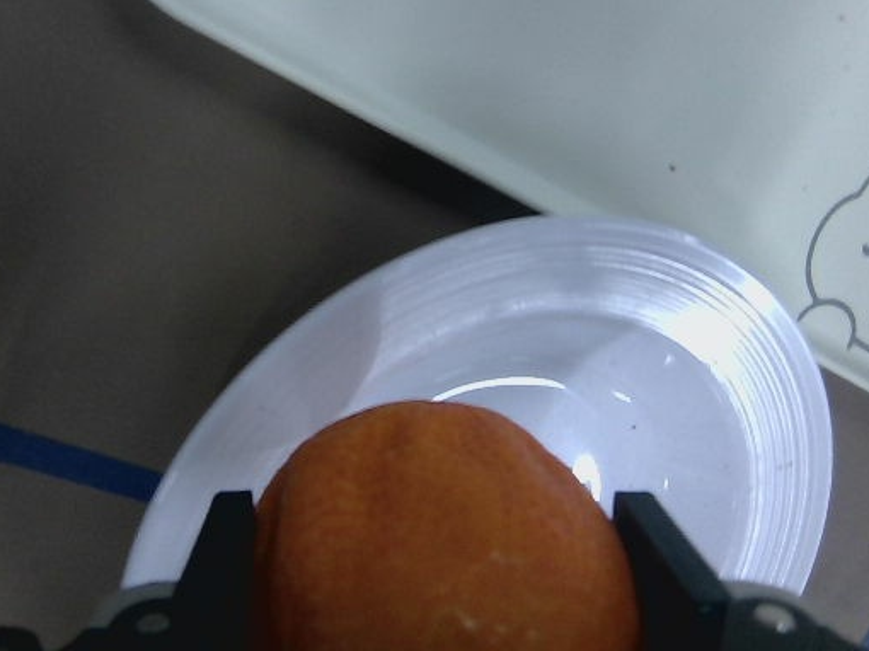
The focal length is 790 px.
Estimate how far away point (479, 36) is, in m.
0.210
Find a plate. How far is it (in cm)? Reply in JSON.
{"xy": [672, 343], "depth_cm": 22.4}
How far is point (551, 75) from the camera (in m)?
0.219
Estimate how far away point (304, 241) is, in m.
0.212
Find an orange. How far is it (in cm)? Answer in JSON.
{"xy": [450, 532], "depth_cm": 12.0}
